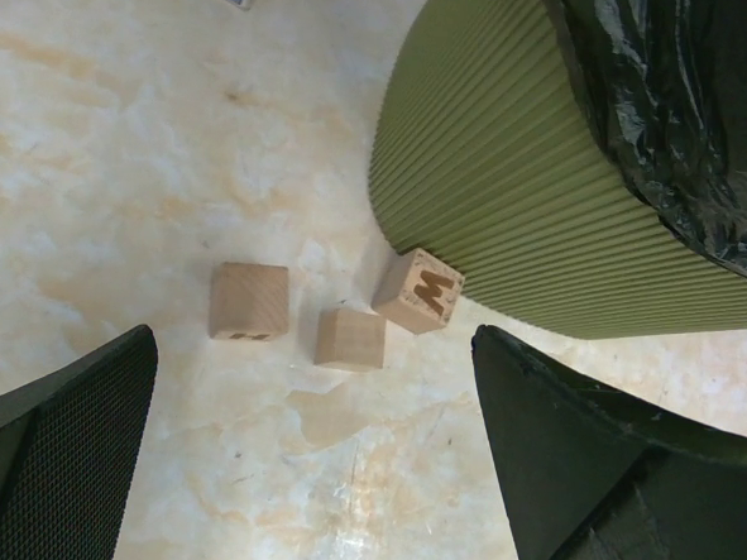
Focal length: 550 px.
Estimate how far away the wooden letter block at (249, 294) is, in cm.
23.5
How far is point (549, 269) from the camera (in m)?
0.234
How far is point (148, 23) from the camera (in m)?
0.282
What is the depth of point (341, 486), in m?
0.257
